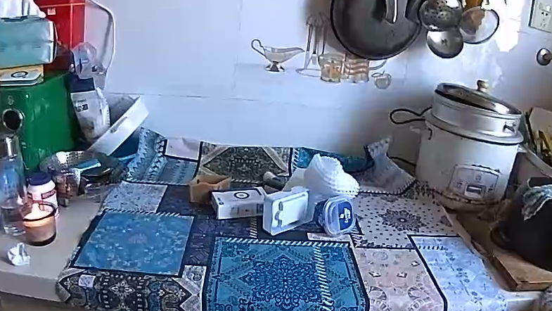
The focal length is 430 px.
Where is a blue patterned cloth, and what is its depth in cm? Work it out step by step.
Pixel: (280, 275)
Edges: (205, 279), (362, 284)
Span in pixels = √((362 − 205)² + (284 − 279)²) = 157 px
Real span ≈ 25.9 cm
Depth = focal length × real span ÷ span in pixels = 430 × 25.9 ÷ 157 = 70.9 cm
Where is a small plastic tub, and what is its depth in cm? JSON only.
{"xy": [340, 215], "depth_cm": 84.0}
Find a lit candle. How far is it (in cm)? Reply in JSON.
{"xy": [39, 222], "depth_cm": 65.6}
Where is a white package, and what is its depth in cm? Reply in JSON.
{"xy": [285, 213], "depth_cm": 82.8}
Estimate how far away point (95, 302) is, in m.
0.615
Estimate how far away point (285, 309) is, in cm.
64.7
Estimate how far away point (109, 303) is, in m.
0.618
